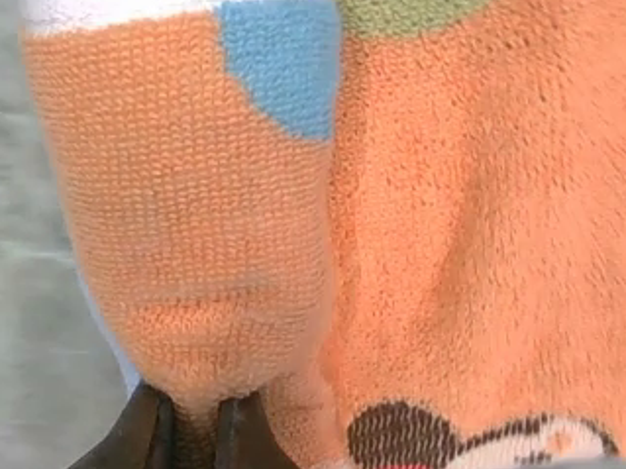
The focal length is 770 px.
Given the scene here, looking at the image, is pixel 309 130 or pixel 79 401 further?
pixel 79 401

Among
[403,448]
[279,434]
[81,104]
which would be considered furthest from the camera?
[403,448]

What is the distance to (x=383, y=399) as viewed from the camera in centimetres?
16.0

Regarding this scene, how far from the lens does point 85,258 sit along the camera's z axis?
0.12 meters

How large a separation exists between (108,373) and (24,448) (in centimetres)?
3.0

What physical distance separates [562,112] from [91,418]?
122 mm

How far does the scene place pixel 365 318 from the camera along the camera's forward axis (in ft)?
0.51

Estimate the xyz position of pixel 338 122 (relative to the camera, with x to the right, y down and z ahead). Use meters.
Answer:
(0.004, -0.021, 0.147)

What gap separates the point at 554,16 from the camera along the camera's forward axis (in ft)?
0.49

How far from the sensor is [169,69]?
0.354ft

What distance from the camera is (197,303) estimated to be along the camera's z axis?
0.395ft

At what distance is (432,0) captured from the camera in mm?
146

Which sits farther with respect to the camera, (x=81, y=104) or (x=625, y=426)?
(x=625, y=426)

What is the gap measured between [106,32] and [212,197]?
27mm

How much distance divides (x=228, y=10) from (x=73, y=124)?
0.03 meters

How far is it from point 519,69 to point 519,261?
36mm

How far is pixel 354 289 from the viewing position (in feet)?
0.51

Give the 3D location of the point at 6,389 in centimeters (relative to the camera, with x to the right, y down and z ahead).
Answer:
(-7.3, 3.7, 17.5)

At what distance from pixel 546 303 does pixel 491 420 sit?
1.07 inches

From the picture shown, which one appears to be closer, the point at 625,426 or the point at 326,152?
the point at 326,152

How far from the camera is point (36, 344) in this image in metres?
0.17

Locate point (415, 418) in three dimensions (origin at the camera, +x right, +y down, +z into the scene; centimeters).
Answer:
(2.1, 3.9, 16.2)

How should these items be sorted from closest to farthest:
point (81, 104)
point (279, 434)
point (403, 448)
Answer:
point (81, 104) < point (279, 434) < point (403, 448)
